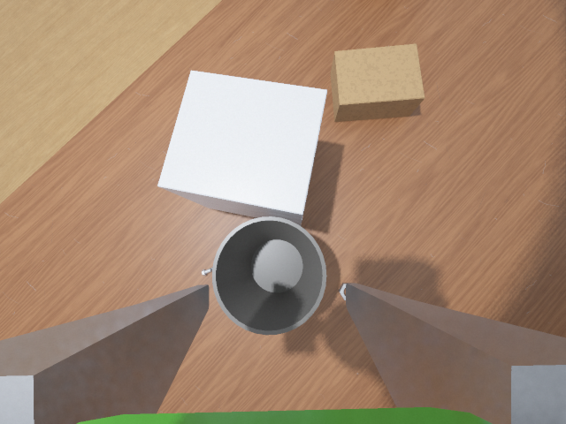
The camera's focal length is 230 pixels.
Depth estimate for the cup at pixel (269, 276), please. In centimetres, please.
approximately 24.6 centimetres
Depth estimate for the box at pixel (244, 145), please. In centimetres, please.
approximately 16.8 centimetres
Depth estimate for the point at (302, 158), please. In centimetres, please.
approximately 16.4 centimetres
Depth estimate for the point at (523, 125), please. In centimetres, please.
approximately 25.6 centimetres
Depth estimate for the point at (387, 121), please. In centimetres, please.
approximately 26.7 centimetres
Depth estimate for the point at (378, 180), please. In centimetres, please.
approximately 25.8 centimetres
